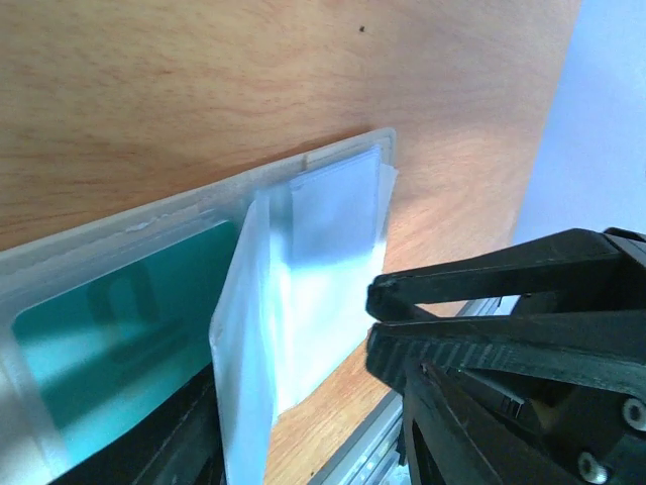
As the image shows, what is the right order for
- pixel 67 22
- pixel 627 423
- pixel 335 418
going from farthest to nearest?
1. pixel 335 418
2. pixel 627 423
3. pixel 67 22

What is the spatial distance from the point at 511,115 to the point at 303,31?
311 mm

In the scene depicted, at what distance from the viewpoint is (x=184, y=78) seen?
90 millimetres

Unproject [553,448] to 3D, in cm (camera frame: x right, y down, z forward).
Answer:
(6.7, 5.9, 11.1)

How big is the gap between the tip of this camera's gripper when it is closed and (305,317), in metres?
0.06

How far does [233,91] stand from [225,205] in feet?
0.10

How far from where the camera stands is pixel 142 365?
100mm

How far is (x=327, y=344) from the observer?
7.15 inches

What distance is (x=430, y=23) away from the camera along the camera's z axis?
0.589ft

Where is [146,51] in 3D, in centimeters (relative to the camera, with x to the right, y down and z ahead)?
(-3.6, -3.9, 8.1)

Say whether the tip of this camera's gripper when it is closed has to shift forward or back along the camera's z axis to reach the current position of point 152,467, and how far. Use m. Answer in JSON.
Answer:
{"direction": "back", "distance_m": 0.041}

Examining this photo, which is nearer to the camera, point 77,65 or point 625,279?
point 77,65

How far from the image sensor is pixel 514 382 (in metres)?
0.12

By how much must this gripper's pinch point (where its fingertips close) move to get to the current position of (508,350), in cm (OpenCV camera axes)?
(4.5, -0.7, 0.0)

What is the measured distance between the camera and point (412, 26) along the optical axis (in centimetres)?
16.7

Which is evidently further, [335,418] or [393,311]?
[335,418]

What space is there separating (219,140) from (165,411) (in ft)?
0.22

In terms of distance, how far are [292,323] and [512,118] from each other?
0.33 meters

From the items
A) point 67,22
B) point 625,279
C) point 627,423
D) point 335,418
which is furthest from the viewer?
point 335,418

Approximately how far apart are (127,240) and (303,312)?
3.29 inches

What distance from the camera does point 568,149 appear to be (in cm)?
56.3

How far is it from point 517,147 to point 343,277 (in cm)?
34.6

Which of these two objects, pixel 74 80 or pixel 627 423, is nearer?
pixel 74 80

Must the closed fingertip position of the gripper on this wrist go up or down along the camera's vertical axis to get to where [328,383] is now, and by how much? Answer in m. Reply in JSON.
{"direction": "down", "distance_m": 0.041}

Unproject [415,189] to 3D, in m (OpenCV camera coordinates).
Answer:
(0.054, -0.028, 0.223)

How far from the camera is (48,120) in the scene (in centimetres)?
7.1

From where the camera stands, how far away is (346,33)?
0.13 metres
